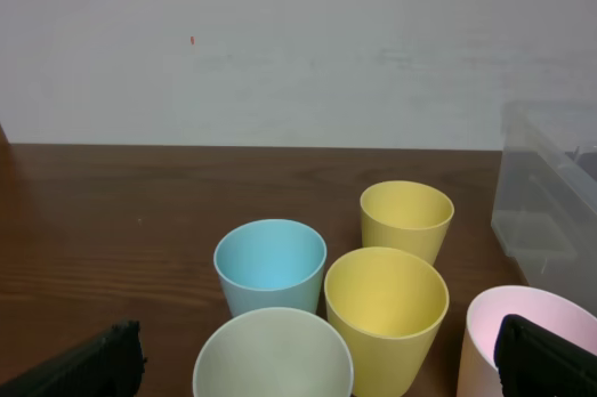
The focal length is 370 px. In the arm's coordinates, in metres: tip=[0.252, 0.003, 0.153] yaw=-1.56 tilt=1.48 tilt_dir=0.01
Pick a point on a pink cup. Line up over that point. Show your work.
Pink cup: pixel (549, 309)
Going straight down, the gripper lands: below the picture
Offset right in the picture ~ 0.145 m
Offset up in the picture ~ 0.093 m
Picture right, in the arm's axes = (cos(yaw), sin(yaw)) = (cos(-1.56), sin(-1.56)) = (0.011, -1.000)
Picture up, in the arm's axes = (-sin(yaw), cos(yaw)) = (1.000, 0.011)
Move = offset right * picture right + offset up * picture up = 0.145 * (0.011, -1.000) + 0.093 * (1.000, 0.011) = (0.095, -0.144) m
Goal = tip + move = (0.252, 0.003) + (0.095, -0.144) = (0.347, -0.141) m
Length of the move = sqrt(0.095**2 + (-0.144)**2) = 0.173 m
Lined up to begin with (within 0.02 m)? 0.173 >= 0.02, so no
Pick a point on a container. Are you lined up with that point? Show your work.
Container: pixel (585, 211)
Going straight down, the gripper lands: below the picture
Offset right in the picture ~ 0.168 m
Offset up in the picture ~ 0.128 m
Picture right, in the arm's axes = (cos(yaw), sin(yaw)) = (cos(-1.56), sin(-1.56)) = (0.011, -1.000)
Picture up, in the arm's axes = (-sin(yaw), cos(yaw)) = (1.000, 0.011)
Move = offset right * picture right + offset up * picture up = 0.168 * (0.011, -1.000) + 0.128 * (1.000, 0.011) = (0.130, -0.167) m
Goal = tip + move = (0.252, 0.003) + (0.130, -0.167) = (0.382, -0.164) m
Length of the move = sqrt(0.130**2 + (-0.167)**2) = 0.212 m
Lined up (within 0.02 m)? 0.212 >= 0.02, so no
